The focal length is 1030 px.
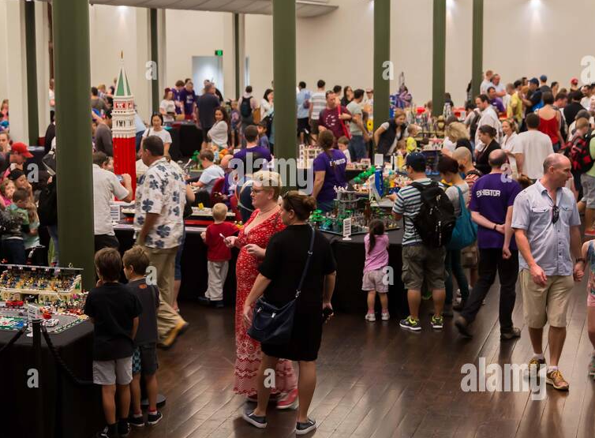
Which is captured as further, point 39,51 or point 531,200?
point 39,51

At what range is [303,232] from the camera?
616 cm

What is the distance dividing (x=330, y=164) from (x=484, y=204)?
2484 millimetres

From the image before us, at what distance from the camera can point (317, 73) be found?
32.3 metres

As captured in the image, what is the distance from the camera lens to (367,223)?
9.92m

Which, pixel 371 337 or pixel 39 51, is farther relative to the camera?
pixel 39 51

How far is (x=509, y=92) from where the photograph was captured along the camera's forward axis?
18730 mm

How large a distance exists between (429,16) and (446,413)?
25101 millimetres

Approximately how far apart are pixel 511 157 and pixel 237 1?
44.4ft

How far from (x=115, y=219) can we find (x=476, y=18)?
18159mm

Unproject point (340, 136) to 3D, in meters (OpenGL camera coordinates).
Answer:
(0.76, 1.45, -18.14)

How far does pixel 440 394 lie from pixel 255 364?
53.8 inches

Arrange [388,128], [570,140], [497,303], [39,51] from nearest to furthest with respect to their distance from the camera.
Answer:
[497,303] < [570,140] < [388,128] < [39,51]

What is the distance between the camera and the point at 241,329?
6.72 m

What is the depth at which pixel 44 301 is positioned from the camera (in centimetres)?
651

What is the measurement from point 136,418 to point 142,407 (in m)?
0.20

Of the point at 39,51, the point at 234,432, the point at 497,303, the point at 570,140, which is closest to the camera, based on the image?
the point at 234,432

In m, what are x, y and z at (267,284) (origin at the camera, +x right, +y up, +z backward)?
(-0.18, -0.39, -6.09)

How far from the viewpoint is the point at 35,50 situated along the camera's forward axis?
21.2 meters

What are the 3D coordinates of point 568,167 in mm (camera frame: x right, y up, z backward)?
(1875, 355, -7158)

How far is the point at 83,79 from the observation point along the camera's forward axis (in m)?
7.60

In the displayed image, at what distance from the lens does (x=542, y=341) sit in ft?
26.1
